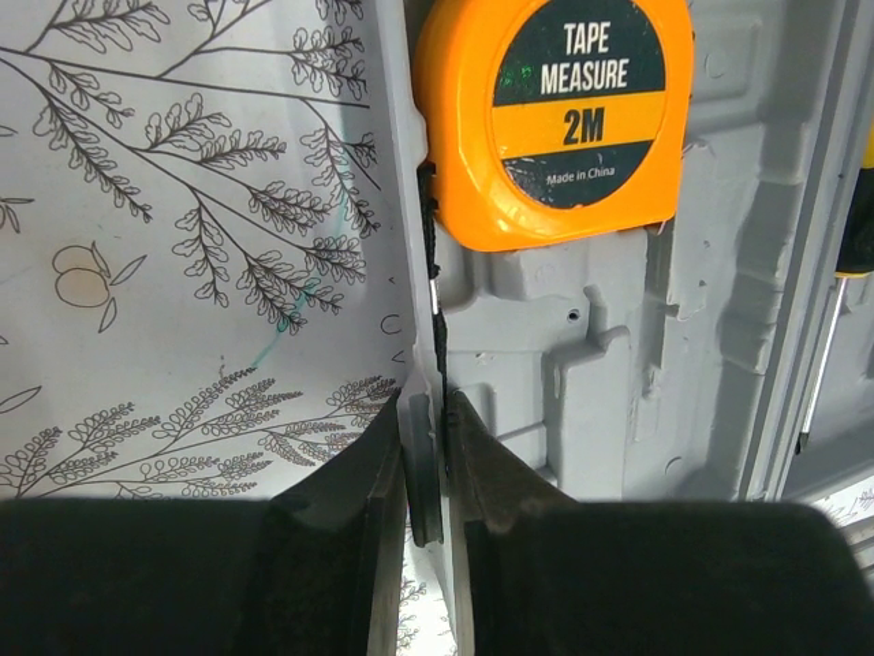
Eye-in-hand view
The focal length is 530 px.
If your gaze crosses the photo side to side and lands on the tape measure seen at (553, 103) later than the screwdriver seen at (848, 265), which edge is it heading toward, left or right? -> Left
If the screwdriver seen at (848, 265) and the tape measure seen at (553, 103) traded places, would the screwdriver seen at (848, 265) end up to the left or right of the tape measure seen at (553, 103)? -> Left
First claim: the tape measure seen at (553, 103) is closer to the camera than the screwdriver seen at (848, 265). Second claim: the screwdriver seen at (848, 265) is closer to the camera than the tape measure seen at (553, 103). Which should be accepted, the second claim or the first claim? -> The first claim
